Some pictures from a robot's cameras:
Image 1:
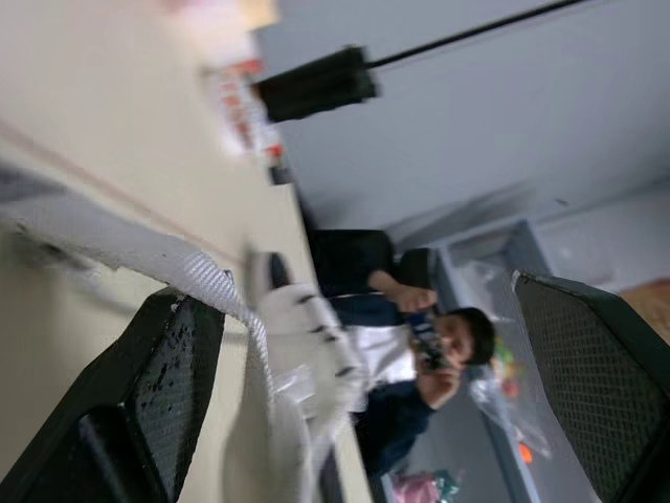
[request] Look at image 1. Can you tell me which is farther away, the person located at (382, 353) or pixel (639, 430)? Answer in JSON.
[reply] {"value": "person located at (382, 353)"}
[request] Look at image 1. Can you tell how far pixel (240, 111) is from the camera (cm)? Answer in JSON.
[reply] {"value_cm": 44.1}
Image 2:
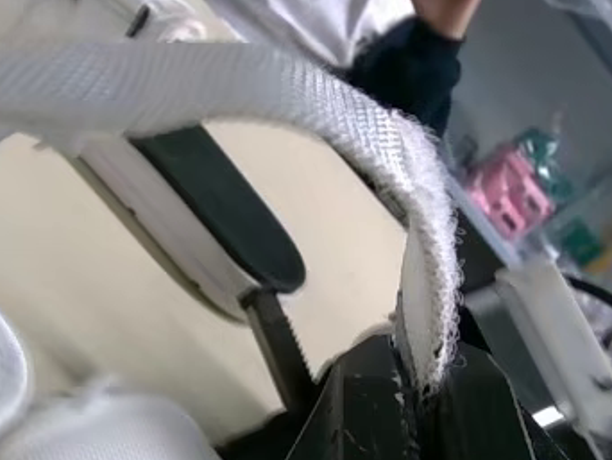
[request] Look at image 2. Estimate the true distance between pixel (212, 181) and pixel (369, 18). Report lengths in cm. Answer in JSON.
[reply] {"value_cm": 82.4}
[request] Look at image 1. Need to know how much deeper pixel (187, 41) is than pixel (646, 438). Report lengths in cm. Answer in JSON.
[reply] {"value_cm": 31.6}
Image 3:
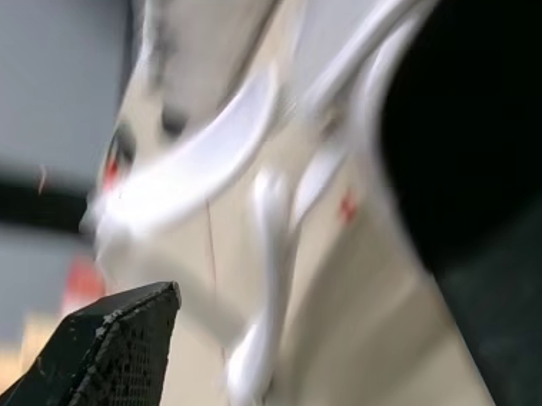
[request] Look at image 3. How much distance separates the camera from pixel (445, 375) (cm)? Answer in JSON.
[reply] {"value_cm": 16.6}
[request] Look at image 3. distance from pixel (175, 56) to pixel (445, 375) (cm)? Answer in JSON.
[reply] {"value_cm": 29.7}
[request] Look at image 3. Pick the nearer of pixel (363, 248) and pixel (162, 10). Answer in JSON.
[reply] {"value": "pixel (363, 248)"}
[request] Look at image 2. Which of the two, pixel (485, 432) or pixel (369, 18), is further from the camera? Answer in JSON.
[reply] {"value": "pixel (369, 18)"}
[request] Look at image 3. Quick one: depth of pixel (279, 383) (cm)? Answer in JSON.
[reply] {"value_cm": 25.5}
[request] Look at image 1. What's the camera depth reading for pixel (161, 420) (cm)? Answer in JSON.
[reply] {"value_cm": 6.4}
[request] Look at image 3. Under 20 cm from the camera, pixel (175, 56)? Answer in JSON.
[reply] {"value": false}
